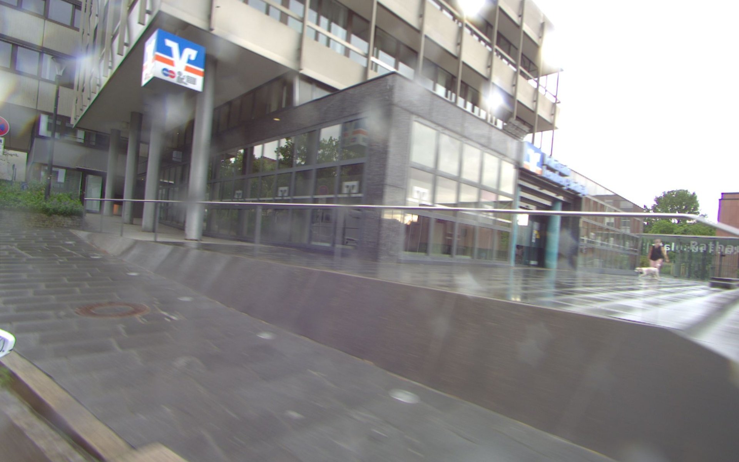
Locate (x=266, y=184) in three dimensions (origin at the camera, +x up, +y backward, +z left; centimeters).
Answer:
(170, -1187, 329)

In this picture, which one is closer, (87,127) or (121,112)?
(121,112)

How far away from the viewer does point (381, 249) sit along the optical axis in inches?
311

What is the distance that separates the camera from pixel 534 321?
139 inches

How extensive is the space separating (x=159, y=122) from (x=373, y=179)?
1052 centimetres

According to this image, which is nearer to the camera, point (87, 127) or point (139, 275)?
point (139, 275)

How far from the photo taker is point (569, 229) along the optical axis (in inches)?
631

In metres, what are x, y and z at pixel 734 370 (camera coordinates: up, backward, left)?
(-0.90, -2.75, -2.63)

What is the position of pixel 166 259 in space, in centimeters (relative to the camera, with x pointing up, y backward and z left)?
(-34, -743, 401)

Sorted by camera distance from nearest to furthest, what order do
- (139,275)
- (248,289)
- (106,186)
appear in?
(248,289)
(139,275)
(106,186)

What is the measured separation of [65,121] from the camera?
23.6 meters

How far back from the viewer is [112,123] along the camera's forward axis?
1951 centimetres

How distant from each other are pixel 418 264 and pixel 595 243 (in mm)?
12601

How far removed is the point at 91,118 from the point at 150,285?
17358 mm

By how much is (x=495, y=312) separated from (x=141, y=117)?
18.7 meters

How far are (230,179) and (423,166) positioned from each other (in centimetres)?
802

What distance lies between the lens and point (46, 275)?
6.22 metres

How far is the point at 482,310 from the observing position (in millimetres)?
3846

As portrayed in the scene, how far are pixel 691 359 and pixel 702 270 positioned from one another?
42.1 metres

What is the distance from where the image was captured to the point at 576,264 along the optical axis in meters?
16.0

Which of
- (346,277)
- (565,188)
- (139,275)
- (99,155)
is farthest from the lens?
(99,155)

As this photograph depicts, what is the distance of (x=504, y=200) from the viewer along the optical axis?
1201 centimetres

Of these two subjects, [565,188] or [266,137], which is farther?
[565,188]
